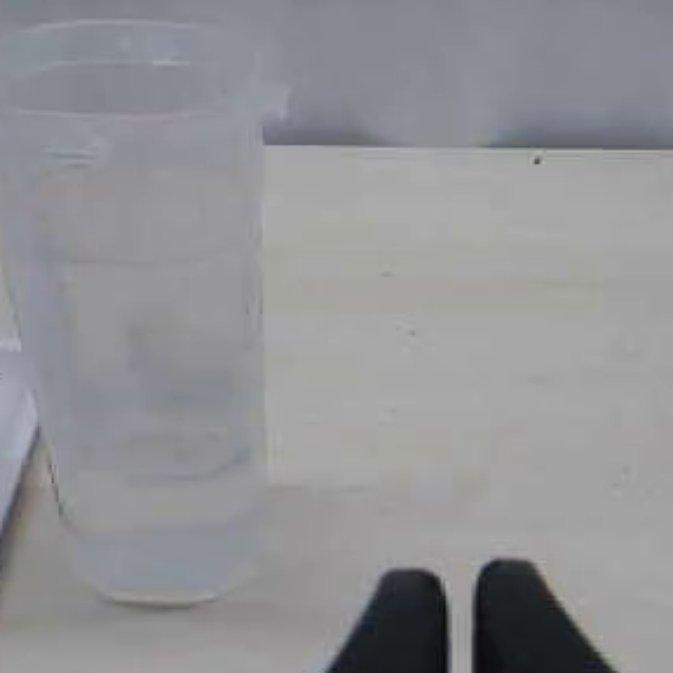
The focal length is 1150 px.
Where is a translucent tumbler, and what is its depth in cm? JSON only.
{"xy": [116, 132], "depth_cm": 28.6}
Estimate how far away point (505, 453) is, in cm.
46.7
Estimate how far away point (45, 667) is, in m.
0.366
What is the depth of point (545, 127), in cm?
73.0
